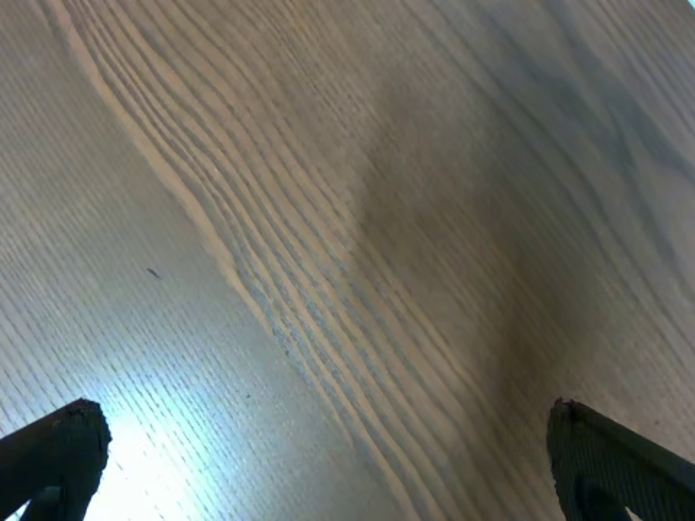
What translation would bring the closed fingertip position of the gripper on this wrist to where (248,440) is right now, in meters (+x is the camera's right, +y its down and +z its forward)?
(-0.051, 0.069, 0.170)

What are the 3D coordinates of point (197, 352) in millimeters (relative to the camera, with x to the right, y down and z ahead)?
(-87, 53, 266)

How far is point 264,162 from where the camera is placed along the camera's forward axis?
11.10 inches

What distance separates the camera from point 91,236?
26.6 centimetres

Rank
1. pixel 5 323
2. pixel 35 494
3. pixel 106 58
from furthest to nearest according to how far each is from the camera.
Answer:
pixel 106 58 > pixel 5 323 > pixel 35 494

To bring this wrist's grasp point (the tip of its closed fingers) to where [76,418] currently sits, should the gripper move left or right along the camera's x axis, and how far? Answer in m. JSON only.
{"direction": "left", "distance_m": 0.043}

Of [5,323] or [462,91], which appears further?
[462,91]

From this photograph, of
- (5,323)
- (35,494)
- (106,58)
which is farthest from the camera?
(106,58)

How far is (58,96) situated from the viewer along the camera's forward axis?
0.894ft

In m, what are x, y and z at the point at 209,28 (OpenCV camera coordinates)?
(-0.086, -0.145, 0.287)

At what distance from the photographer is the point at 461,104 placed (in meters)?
0.300

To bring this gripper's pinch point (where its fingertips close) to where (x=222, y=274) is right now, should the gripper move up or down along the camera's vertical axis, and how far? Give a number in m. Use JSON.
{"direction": "up", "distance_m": 0.026}

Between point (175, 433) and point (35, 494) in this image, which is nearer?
point (35, 494)

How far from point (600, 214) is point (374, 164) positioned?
146mm

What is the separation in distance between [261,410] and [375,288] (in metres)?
0.097

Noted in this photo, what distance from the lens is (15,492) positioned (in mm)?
66

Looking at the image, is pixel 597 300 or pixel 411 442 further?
pixel 597 300

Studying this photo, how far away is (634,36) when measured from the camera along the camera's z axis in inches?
12.48

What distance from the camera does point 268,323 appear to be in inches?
10.73

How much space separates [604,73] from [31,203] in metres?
0.366

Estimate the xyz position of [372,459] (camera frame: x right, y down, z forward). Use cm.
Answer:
(1.4, 11.5, 27.1)

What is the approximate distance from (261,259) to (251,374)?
67mm

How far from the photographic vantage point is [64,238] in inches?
10.41

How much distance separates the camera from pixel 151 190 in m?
0.273

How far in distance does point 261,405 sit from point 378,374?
7.0cm

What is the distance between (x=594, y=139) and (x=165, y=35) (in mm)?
277

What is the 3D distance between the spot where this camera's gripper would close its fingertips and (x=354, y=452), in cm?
19.2
